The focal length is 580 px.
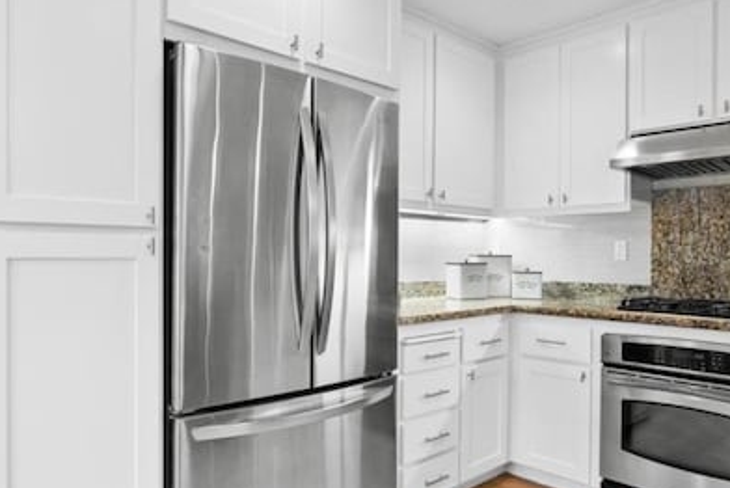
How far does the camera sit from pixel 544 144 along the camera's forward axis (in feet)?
11.0

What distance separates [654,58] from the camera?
2.88 meters

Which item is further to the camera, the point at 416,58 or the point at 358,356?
the point at 416,58

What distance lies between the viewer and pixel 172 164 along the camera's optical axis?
1.74 metres

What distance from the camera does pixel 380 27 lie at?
2.36m

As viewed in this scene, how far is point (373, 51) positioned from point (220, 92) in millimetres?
800

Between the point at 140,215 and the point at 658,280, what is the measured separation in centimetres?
272

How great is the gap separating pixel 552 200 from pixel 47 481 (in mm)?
2746

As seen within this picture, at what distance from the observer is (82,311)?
1.59 m

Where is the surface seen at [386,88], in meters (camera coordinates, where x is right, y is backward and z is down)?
(0.09, -2.39, -0.65)

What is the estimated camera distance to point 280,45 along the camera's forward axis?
2.00m

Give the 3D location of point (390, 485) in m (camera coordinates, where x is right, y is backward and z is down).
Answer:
(0.10, -2.32, 0.96)

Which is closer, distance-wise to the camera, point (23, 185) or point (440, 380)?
point (23, 185)

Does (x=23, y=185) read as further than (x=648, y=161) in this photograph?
No

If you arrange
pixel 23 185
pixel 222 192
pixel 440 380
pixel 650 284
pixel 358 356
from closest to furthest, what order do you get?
pixel 23 185 < pixel 222 192 < pixel 358 356 < pixel 440 380 < pixel 650 284

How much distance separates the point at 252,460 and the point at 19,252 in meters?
0.93

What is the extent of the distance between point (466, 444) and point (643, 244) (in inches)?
59.3

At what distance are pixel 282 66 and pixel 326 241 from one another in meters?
0.64

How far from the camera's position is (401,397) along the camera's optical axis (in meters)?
2.48

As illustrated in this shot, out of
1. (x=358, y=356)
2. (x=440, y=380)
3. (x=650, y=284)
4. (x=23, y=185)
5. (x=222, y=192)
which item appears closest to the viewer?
(x=23, y=185)

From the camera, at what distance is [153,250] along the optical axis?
5.59 ft

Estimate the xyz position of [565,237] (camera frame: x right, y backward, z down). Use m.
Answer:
(1.25, -3.59, -0.04)

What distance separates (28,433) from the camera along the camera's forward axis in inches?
59.3
